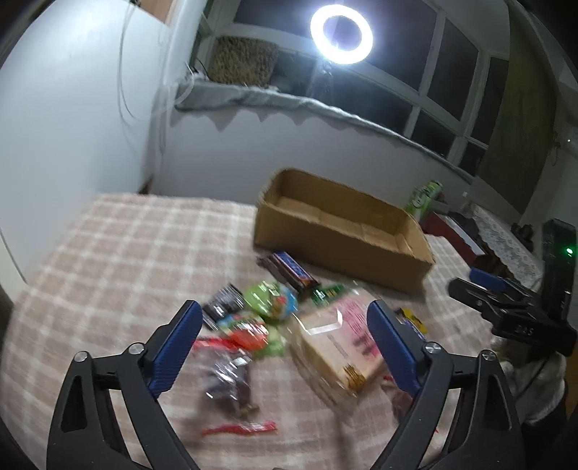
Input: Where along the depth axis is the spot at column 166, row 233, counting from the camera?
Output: The spot at column 166, row 233 sits about 26.8 centimeters away.
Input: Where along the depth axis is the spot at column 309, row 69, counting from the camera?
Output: The spot at column 309, row 69 sits about 107.9 centimeters away.
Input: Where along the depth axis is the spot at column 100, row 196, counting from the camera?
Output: The spot at column 100, row 196 sits about 28.6 centimeters away.
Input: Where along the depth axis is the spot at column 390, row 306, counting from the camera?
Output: The spot at column 390, row 306 sits about 26.6 centimeters away.
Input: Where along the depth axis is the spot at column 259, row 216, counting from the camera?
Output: The spot at column 259, row 216 sits about 26.6 centimeters away.
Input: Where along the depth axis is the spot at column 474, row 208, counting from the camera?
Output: The spot at column 474, row 208 sits about 99.2 centimeters away.
